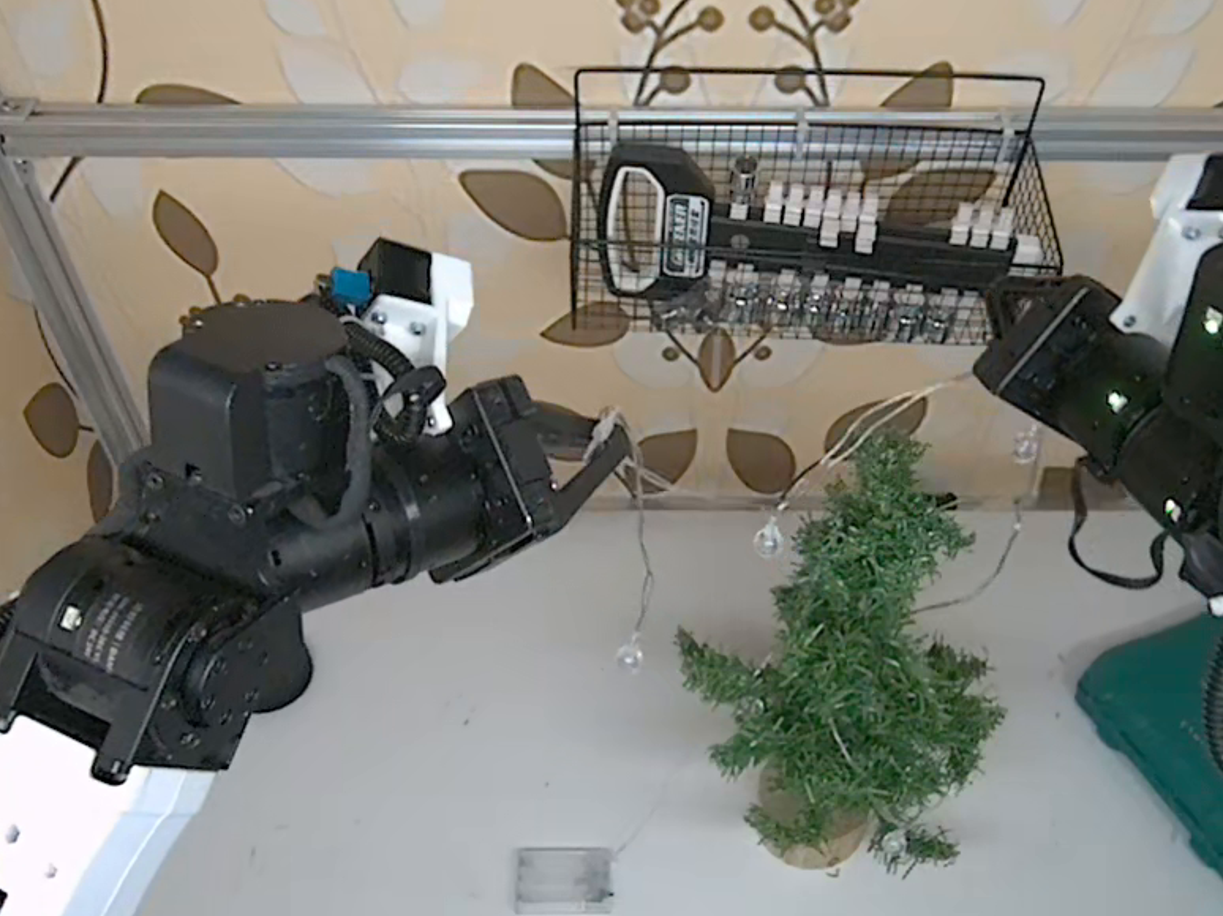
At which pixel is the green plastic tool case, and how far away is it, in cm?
(1140, 720), 101.4 cm
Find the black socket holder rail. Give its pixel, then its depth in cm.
(664, 225), 86.1 cm
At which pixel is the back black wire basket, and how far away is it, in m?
(708, 206), 0.843 m
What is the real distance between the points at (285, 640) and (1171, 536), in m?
0.370
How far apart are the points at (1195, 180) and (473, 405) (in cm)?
35.4
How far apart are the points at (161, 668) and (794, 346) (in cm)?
86.3
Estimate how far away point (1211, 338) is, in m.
0.439
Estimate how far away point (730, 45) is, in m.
0.897
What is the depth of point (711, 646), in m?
0.913
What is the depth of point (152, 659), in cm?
38.2
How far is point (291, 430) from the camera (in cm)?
41.2
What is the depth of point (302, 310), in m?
0.420
